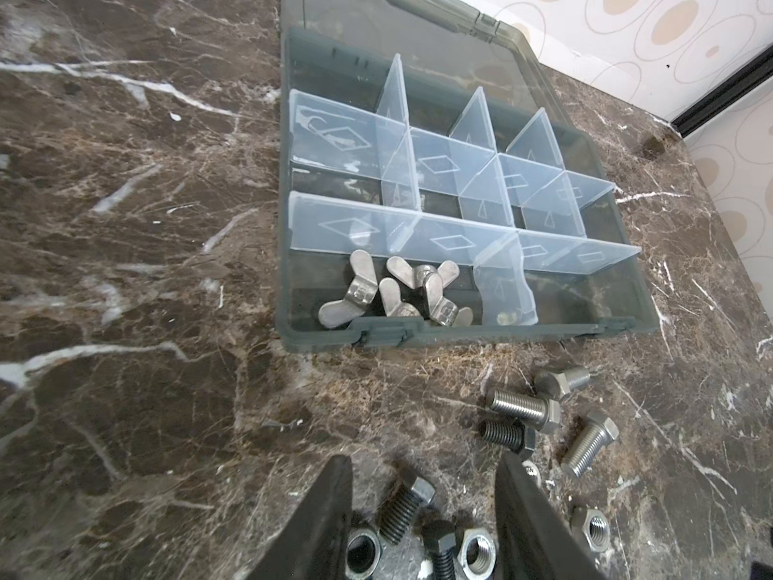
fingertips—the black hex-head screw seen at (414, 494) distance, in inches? 3.8 in.
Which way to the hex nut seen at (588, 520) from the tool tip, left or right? Right.
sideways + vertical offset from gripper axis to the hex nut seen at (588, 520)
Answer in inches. Right 4.5 in, down 5.8 in.
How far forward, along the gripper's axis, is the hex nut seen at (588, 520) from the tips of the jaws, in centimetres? 7.0 cm.
